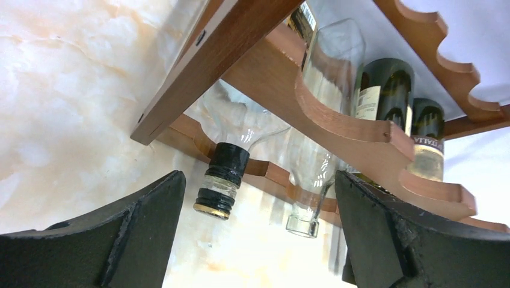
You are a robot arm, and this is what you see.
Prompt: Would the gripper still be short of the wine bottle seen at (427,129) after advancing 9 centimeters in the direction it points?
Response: Yes.

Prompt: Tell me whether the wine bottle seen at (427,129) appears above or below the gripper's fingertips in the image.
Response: Above.

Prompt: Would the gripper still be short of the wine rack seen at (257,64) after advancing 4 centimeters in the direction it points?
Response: No.

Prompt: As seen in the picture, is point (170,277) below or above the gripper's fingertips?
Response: Below.

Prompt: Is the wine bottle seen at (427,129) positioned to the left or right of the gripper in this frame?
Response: right

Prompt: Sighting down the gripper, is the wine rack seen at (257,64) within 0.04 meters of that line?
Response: No.

